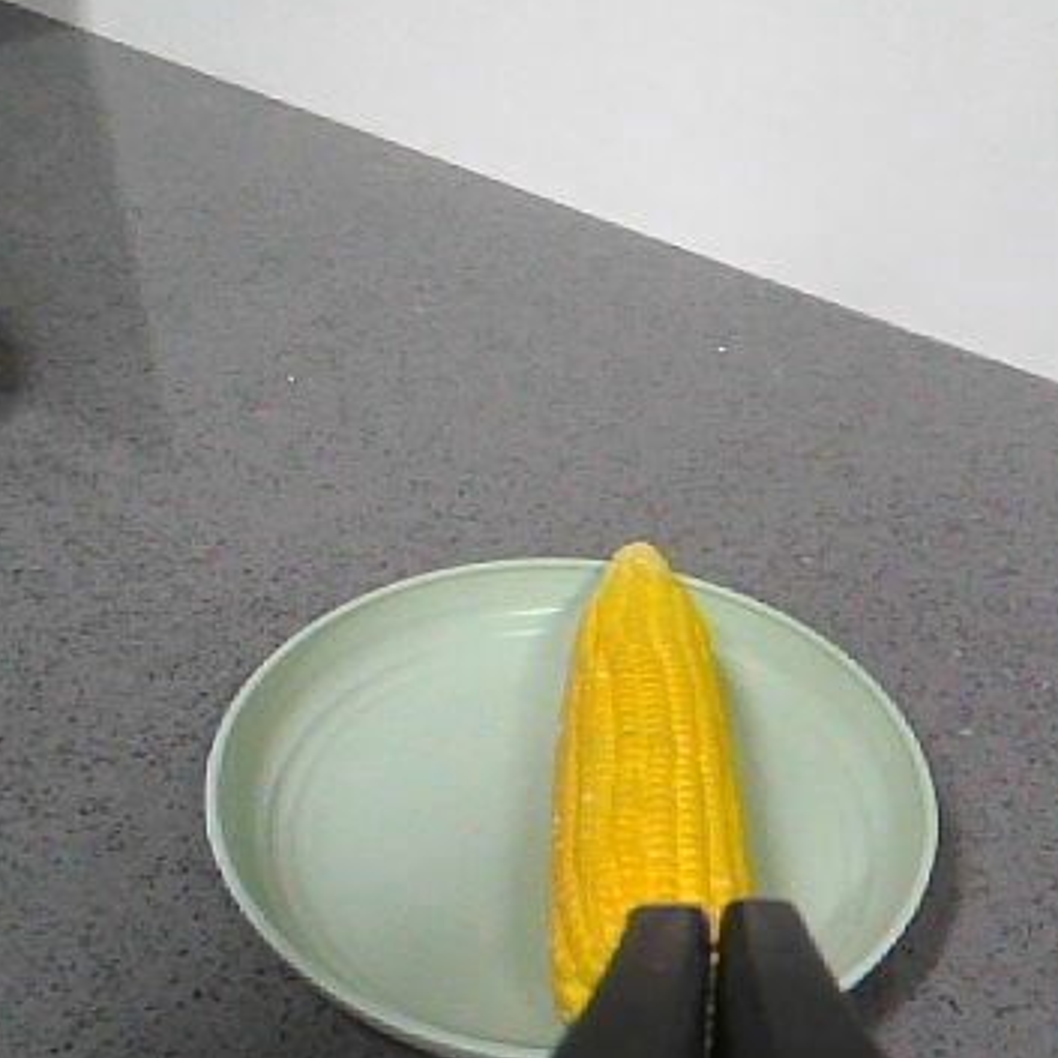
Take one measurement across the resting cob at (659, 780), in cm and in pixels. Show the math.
True size ≈ 4.6 cm
Edge pixels: (555, 780), (735, 780)
Size in the image = 735 - 555 = 180 px
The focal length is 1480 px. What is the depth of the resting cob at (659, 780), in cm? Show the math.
Depth = focal length · true size / size in the image = 1480 · 4.6 / 180 = 37.8 cm
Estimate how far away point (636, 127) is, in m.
0.747
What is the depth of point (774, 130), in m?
0.708
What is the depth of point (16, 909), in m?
0.358
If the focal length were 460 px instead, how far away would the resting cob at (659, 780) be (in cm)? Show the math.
Depth = focal length · true size / size in the image = 460 · 4.6 / 180 = 11.8 cm
